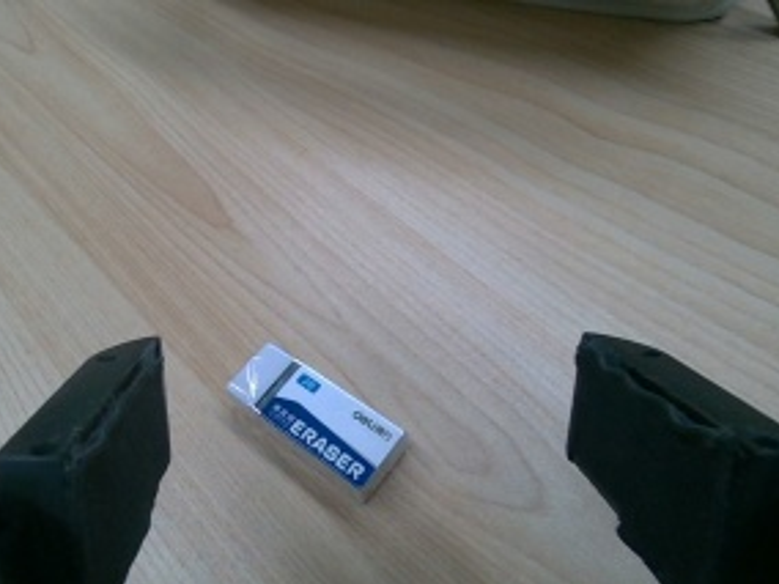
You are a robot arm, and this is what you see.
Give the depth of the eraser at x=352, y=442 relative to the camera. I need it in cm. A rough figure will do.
14cm
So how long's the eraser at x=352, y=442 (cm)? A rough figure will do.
4cm
